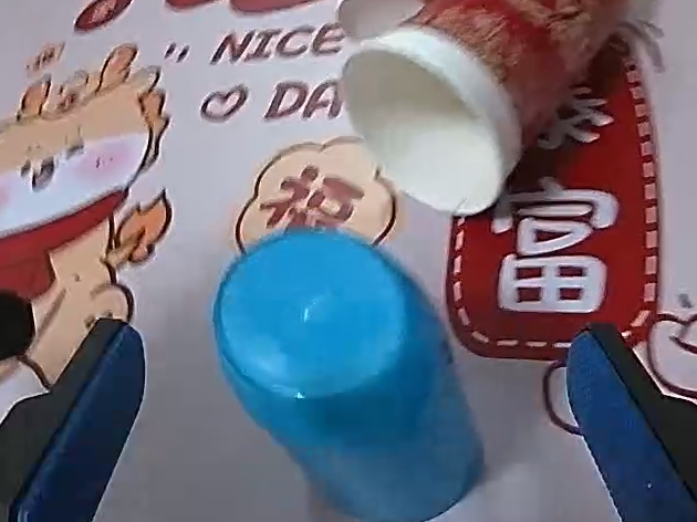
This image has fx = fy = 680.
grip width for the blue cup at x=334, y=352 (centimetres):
5.3
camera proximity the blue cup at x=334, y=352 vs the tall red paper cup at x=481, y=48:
blue cup
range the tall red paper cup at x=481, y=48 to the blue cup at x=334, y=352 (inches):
5.9
